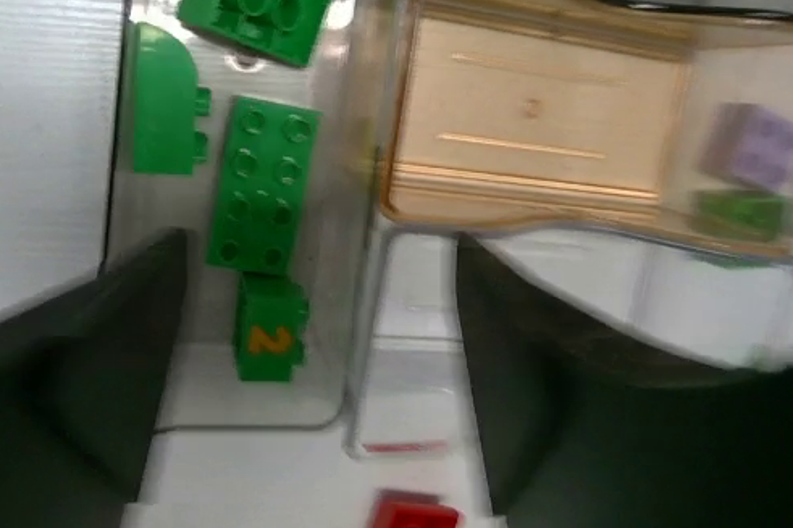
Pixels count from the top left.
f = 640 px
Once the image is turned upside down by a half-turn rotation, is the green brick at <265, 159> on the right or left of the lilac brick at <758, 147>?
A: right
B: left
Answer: A: right
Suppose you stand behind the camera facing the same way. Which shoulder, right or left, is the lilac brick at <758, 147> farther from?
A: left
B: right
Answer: A: left
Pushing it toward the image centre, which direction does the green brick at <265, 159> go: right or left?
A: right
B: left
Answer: A: right
